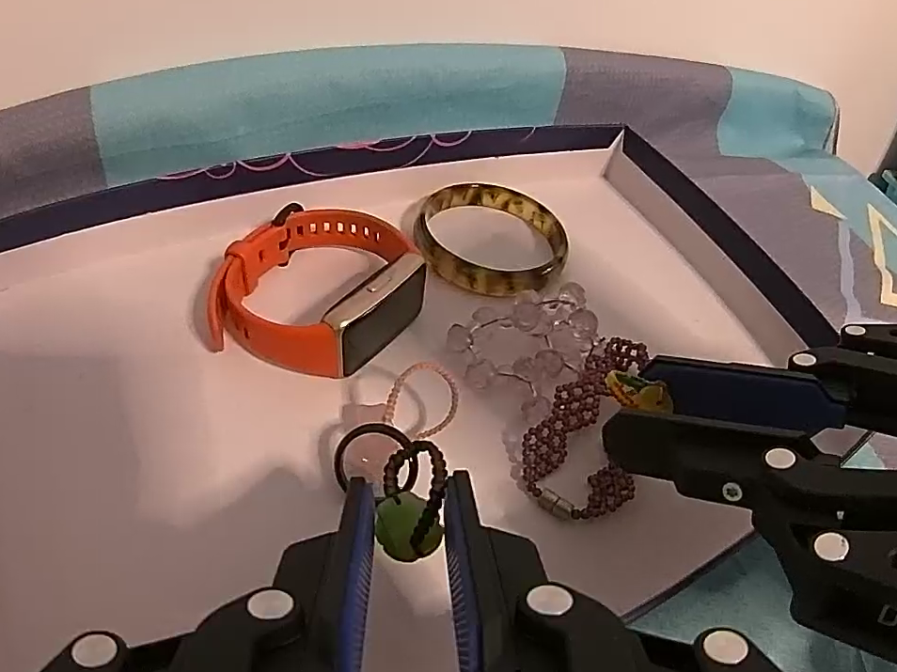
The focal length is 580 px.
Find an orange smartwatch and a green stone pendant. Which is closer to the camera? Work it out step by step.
Orange smartwatch: at (335, 346), depth ~ 16.4 cm
Green stone pendant: at (398, 516), depth ~ 13.0 cm
Depths: 13.0 < 16.4
Answer: green stone pendant
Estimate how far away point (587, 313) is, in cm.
19.3
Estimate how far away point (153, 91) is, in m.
0.225
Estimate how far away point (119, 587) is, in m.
0.126
